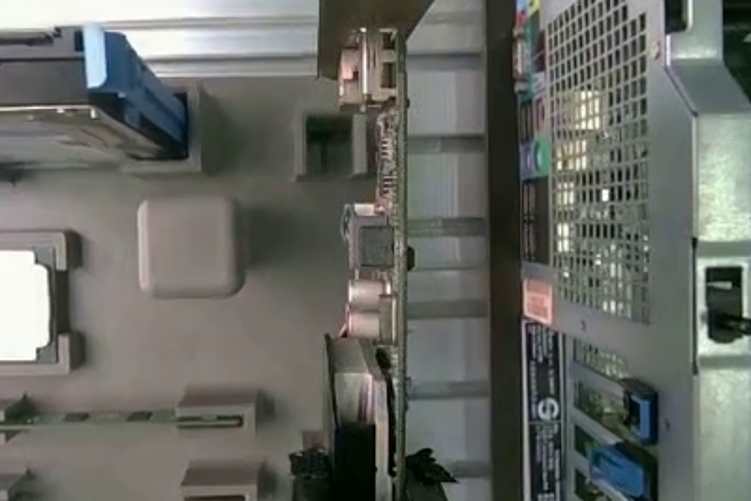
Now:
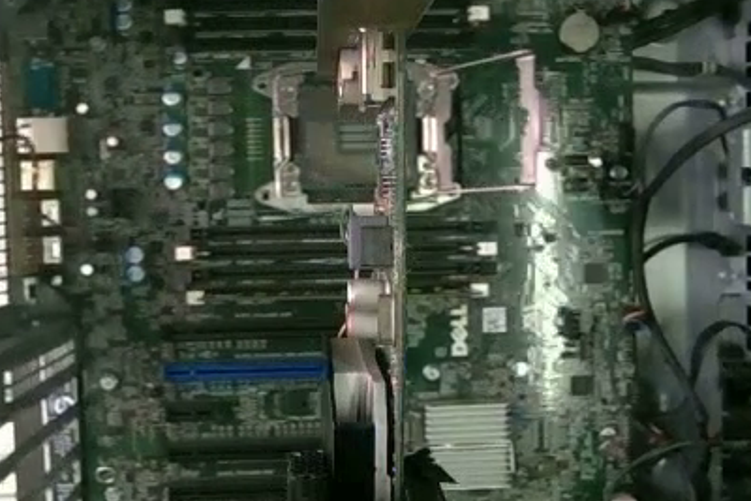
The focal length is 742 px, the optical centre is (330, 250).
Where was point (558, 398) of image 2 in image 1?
out of view
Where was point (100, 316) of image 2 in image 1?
hidden
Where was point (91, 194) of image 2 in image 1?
hidden
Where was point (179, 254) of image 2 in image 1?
hidden
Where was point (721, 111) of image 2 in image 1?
out of view
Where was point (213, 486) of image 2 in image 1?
hidden
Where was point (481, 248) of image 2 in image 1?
out of view
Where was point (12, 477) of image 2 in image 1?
hidden
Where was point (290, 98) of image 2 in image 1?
out of view
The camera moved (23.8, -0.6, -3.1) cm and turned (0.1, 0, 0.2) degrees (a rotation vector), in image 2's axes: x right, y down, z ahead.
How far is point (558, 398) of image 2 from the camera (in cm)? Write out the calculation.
In image 1: out of view, so can't triangulate
Depth ≈ 38.1 cm
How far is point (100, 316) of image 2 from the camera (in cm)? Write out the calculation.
In image 1: hidden, so can't triangulate
Depth ≈ 37.3 cm
